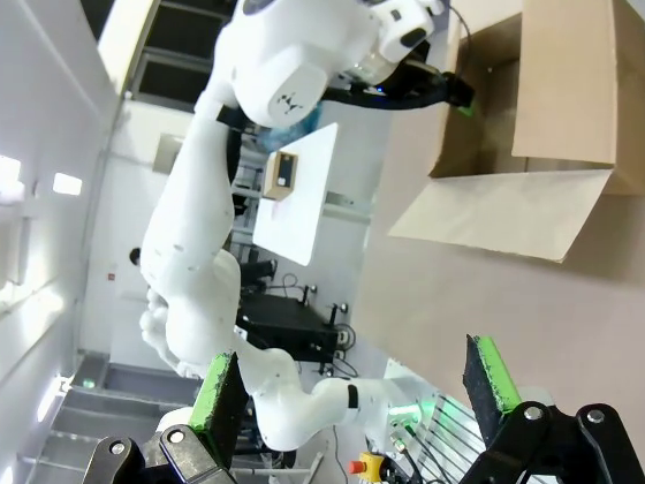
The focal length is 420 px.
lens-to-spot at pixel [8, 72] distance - 1.98 meters
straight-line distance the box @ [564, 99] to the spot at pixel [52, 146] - 4.04 meters
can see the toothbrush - no
